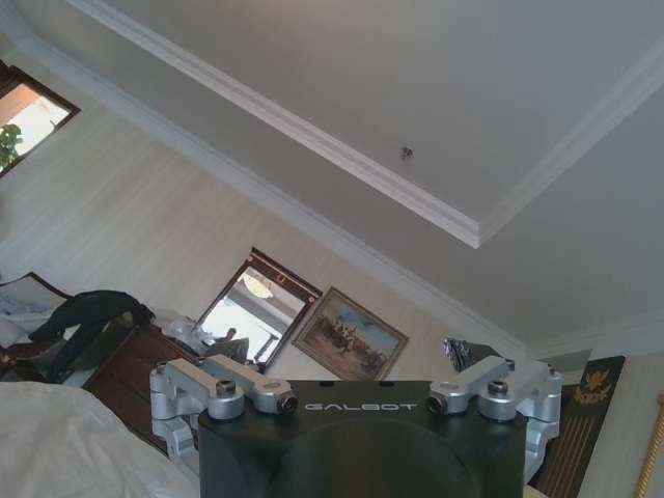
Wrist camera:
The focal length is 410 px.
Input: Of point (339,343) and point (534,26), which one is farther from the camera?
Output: Point (339,343) sits farther back.
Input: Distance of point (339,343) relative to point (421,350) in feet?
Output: Roughly 2.3 feet.
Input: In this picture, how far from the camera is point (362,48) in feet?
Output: 6.9 feet, roughly.
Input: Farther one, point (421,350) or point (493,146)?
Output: That's point (421,350).
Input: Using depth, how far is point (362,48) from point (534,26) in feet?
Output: It's about 2.8 feet.
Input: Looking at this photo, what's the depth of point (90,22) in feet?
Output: About 10.8 feet.
